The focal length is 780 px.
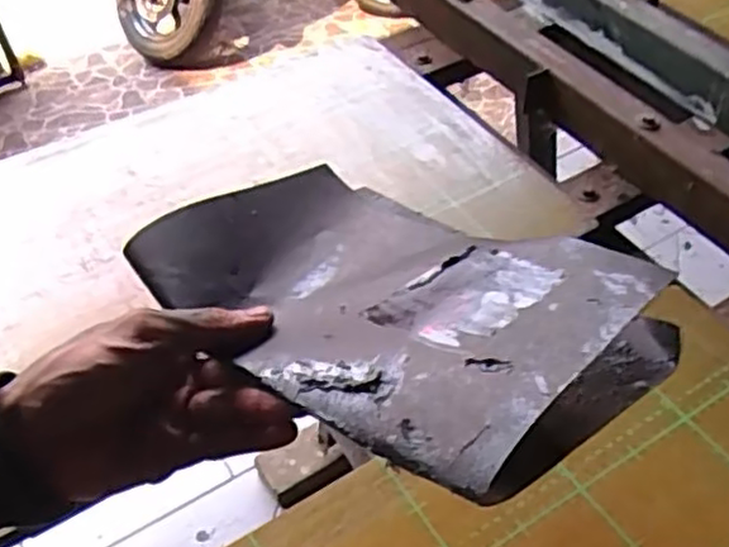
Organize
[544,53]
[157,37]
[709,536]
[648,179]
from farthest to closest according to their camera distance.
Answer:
1. [157,37]
2. [544,53]
3. [648,179]
4. [709,536]

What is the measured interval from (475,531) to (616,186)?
1.301 feet

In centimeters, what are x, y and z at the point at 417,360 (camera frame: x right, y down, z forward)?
(2.3, 3.8, 33.4)

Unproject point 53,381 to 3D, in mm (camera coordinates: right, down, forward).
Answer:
(-127, 45, 326)

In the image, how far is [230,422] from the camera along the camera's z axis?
1.203 ft

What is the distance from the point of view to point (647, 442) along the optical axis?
0.54 m

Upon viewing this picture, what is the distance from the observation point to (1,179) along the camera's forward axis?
0.77m

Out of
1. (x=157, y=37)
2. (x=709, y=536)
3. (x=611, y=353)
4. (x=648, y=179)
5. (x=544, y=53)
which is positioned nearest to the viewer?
(x=611, y=353)

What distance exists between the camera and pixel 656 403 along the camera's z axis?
1.812ft

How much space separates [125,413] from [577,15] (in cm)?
75.8

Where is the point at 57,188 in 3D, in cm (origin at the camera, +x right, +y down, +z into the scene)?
(-28.8, -7.9, 75.6)

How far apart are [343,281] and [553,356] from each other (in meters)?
0.14

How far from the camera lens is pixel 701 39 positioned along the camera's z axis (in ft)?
2.61

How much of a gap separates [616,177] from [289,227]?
0.42m

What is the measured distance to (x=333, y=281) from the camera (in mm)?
426

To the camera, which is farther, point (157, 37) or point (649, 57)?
point (157, 37)

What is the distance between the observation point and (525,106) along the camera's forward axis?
0.83 meters

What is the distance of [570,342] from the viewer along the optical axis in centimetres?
31.9

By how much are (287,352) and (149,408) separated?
0.07 m

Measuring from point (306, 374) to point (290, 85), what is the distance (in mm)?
567

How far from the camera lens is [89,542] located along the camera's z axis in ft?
4.75

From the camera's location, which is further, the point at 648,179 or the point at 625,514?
the point at 648,179

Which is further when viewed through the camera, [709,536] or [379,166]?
[379,166]
